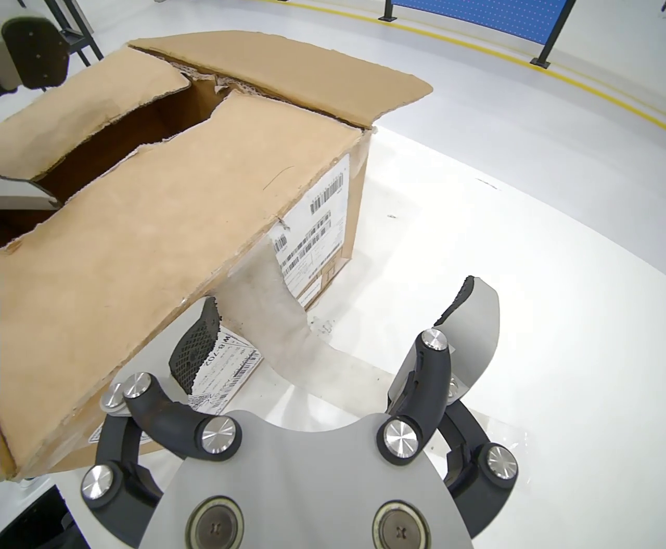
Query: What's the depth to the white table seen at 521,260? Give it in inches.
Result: Close to 10.7 inches.
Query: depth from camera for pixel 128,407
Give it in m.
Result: Roughly 0.072 meters.
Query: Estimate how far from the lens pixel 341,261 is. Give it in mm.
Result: Roughly 274 millimeters from the viewpoint.
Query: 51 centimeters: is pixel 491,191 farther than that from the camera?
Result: No
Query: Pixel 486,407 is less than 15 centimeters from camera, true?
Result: No
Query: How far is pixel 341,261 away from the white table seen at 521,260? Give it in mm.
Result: 211 millimeters
